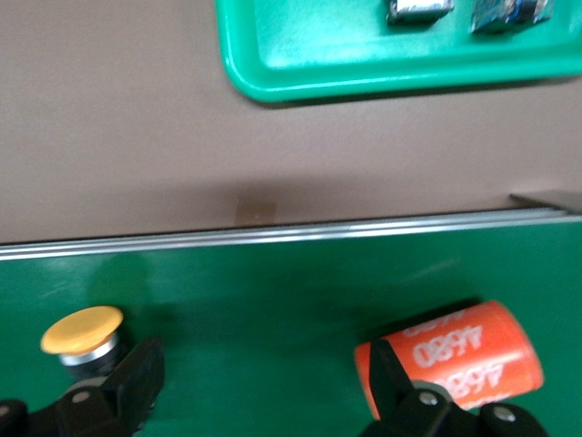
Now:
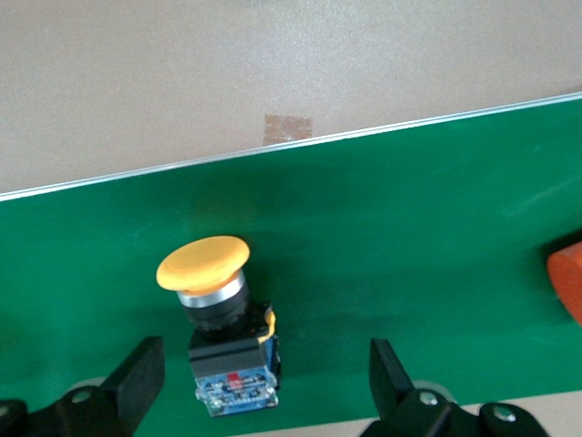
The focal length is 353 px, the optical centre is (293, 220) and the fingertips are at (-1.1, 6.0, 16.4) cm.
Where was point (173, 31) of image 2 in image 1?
[172, 127]
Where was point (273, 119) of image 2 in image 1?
[245, 200]
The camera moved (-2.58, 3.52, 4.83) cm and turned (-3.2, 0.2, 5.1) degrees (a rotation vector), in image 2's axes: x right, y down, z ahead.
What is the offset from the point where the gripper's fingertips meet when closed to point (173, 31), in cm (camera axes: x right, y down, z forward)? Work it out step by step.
Match in image 1: (172, 127)
Lens distortion: small
Corrected for the turn = (172, 127) rotated by (3.2, -0.2, -5.1) degrees = (160, 117)
Shift in y = 117 - 31 = 86 px
Pixels from centre = 117 - 220 = -103 px
Depth = (focal length × move down - pixels from centre × move ahead) / shift = (353 × 3.52 - (-103) × 4.83) / 86 = (1242.56 - (-497.49)) / 86 = 1740.05 / 86 = 20.2 cm
Right of the camera ≈ -7.0 cm
Down from the camera ≈ -10.9 cm
Offset = (right, down, depth) - fingertips = (-7.0, -10.9, 20.2) - (-1.1, 6.0, 16.4) = (-5.9, -16.9, 3.8) cm
Between the fingers? no
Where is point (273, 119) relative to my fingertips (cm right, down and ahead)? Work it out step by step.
Match in image 1: (245, 200)
Lens distortion: small
Corrected for the turn = (245, 200) rotated by (3.2, -0.2, -5.1) degrees = (241, 185)
Shift in y = 185 - 119 = 66 px
Pixels from centre = 185 - 220 = -35 px
Depth = (focal length × move down - pixels from centre × move ahead) / shift = (353 × 3.52 - (-35) × 4.83) / 66 = (1242.56 - (-169.05)) / 66 = 1411.61 / 66 = 21.4 cm
Right of the camera = (x - centre x) × depth / focal length = (273 - 293) × 21.4 / 353 = -1.2 cm
Down from the camera = (y - centre y) × depth / focal length = (119 - 220) × 21.4 / 353 = -6.1 cm
Offset = (right, down, depth) - fingertips = (-1.2, -6.1, 21.4) - (-1.1, 6.0, 16.4) = (-0.1, -12.1, 5.0) cm
Between the fingers? no
